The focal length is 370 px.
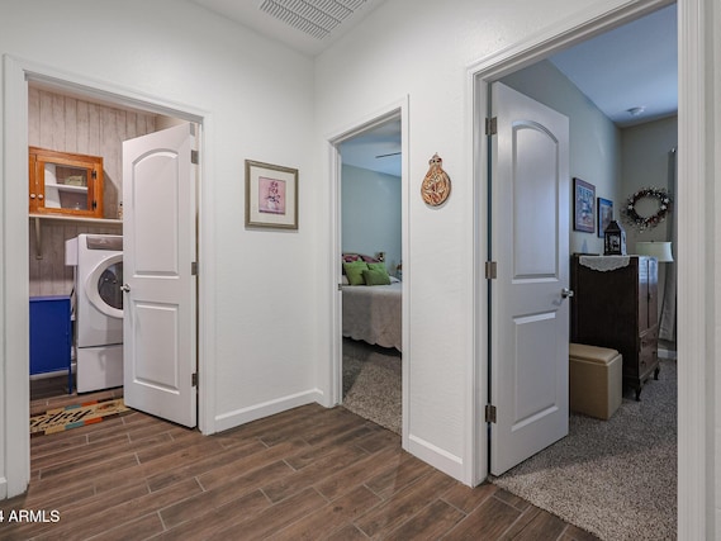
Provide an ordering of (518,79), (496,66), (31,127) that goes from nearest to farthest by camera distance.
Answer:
(496,66)
(518,79)
(31,127)

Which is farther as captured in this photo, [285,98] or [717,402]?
[285,98]

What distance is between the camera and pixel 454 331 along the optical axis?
76.4 inches

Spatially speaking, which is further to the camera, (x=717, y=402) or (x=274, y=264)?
(x=274, y=264)

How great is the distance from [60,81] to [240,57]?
106 centimetres

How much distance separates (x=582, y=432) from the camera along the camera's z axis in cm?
233

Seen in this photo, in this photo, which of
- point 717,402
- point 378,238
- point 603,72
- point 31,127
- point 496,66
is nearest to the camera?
point 717,402

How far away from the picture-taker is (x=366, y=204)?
6.82m

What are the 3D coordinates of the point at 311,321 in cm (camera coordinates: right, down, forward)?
(-39, 41, 299)

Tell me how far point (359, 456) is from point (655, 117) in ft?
15.7

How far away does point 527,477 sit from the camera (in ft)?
6.17

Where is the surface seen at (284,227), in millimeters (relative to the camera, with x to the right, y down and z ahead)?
(-566, -323, 2804)

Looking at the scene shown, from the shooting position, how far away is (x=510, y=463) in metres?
1.94

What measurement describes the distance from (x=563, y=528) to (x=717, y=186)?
1.43 metres

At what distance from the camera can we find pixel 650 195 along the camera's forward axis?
4.20m

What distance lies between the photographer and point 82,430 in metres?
2.53

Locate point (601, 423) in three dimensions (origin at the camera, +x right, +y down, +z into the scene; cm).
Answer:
(163, 104, 246)

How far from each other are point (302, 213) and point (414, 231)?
3.65ft

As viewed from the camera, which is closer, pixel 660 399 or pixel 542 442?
pixel 542 442

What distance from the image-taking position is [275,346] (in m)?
2.78

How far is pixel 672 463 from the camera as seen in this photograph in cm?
197

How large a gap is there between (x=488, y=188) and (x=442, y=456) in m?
1.44

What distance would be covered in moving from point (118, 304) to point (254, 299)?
1664 mm
